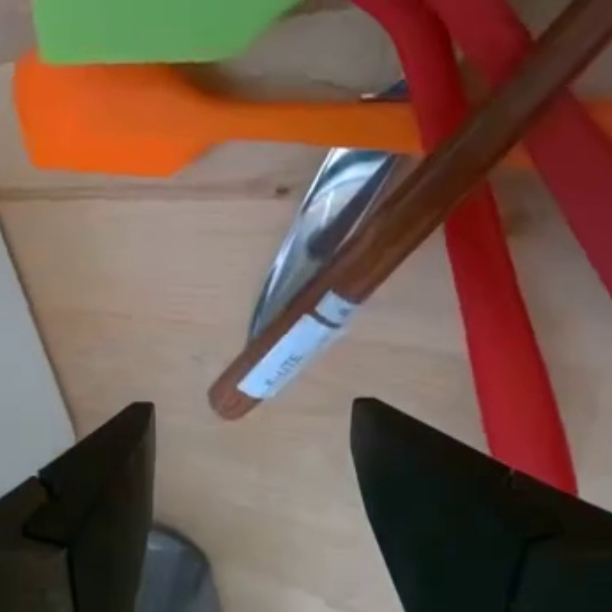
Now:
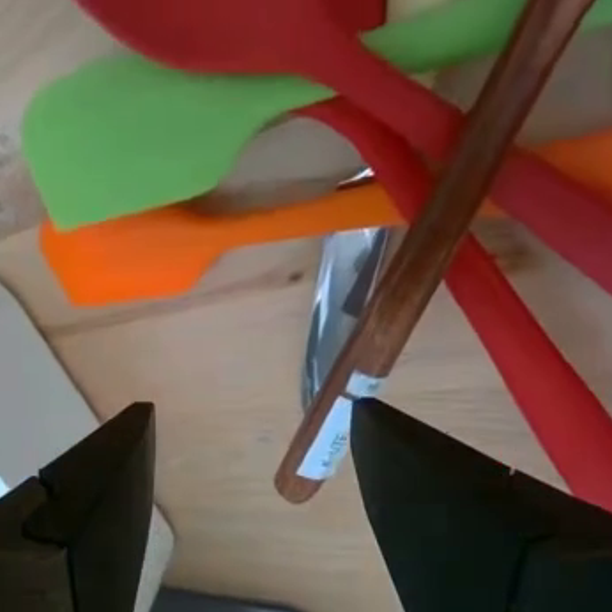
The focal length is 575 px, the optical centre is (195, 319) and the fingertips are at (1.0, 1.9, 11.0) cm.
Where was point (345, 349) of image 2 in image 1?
[317, 276]
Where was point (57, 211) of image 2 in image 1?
[47, 37]
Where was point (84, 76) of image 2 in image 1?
out of view
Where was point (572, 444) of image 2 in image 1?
[512, 427]
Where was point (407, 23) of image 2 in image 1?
out of view
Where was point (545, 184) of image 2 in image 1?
[585, 141]
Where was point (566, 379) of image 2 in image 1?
[529, 359]
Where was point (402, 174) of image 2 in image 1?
[437, 97]
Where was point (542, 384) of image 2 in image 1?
[503, 360]
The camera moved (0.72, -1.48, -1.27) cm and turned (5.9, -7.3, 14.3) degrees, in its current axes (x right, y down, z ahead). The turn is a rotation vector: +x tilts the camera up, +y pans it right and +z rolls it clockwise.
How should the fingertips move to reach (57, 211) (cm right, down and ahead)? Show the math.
Same point in image 1: (47, 37)
Lens distortion: small
With the camera's turn undone = (47, 37) rotated by (-5.9, 7.3, -14.3) degrees = (74, 146)
Shift in y = 146 - 211 = -65 px
Pixels from centre = 146 - 319 = -173 px
Depth = (focal length * move down - pixels from centre * move ahead) / shift = (575 * (-1.48) - (-173) * (-1.27)) / (-65) = (-851 - 219.71) / (-65) = -1070.71 / (-65) = 16.5 cm
Right of the camera = (x - centre x) * depth / focal length = (57 - 195) * 16.5 / 575 = -4.0 cm
Down from the camera = (y - centre y) * depth / focal length = (211 - 319) * 16.5 / 575 = -3.1 cm
Offset = (right, down, depth) - fingertips = (-4.0, -3.1, 16.5) - (1.0, 1.9, 11.0) = (-5.0, -5.0, 5.5) cm
Between the fingers? no
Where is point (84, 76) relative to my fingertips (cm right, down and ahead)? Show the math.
Same point in image 1: out of view, so can't triangulate
Estimated depth: about 14.1 cm
Right of the camera = (x - centre x) * depth / focal length = (84 - 195) * 14.1 / 575 = -2.7 cm
Down from the camera = (y - centre y) * depth / focal length = (76 - 319) * 14.1 / 575 = -6.0 cm
Offset = (right, down, depth) - fingertips = (-2.7, -6.0, 14.1) - (1.0, 1.9, 11.0) = (-3.7, -7.9, 3.1) cm
Between the fingers? no
